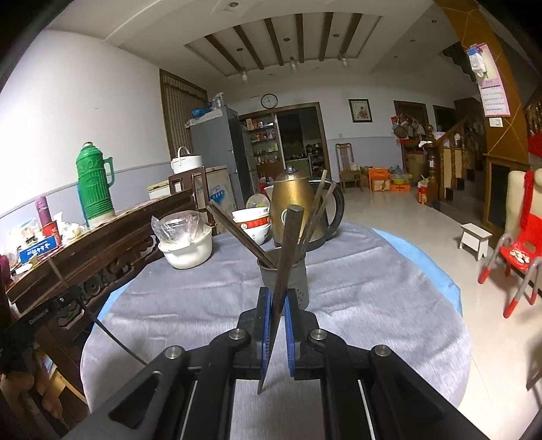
Give me the range from the camera to pixel <250, 109>. Measure in m. Answer: Approx. 4.1 metres.
Identify whichever of pixel <332, 97> and pixel <174, 114> lies farther from the camera. Answer: Pixel <332, 97>.
Where in the image can you see a grey perforated utensil holder? Answer: <298, 281>
